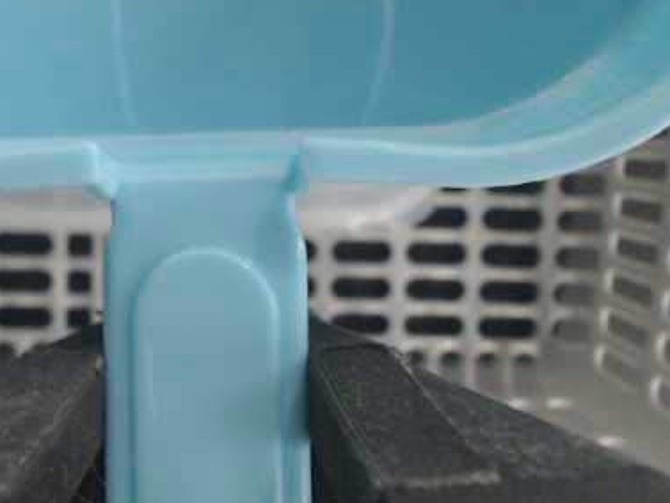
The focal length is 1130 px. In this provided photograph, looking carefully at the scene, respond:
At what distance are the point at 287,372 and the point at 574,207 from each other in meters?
0.310

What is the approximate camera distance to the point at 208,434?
0.404ft

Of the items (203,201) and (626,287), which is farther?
(626,287)

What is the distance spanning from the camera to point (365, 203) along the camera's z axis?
342 millimetres

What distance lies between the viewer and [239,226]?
5.00 inches

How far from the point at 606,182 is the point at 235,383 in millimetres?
306

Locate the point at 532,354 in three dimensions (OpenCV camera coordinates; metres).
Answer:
(0.072, 0.038, 0.424)

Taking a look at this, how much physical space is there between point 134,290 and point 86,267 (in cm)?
28.4

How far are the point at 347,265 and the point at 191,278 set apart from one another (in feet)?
0.943

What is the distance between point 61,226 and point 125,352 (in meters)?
0.223

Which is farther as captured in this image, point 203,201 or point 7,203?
point 7,203

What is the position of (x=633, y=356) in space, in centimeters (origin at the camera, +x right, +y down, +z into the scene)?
(9.9, 3.5, 38.6)

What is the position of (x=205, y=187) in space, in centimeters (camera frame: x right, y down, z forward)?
(-1.5, -0.7, 12.7)

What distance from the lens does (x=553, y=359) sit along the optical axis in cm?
42.2

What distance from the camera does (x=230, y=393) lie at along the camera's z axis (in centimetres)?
12.4

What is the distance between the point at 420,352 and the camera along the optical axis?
0.420 metres

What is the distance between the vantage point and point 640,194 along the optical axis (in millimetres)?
388

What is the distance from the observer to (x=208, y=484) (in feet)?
0.403

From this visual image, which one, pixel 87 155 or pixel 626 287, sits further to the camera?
pixel 626 287

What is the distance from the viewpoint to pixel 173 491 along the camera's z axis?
0.403 feet
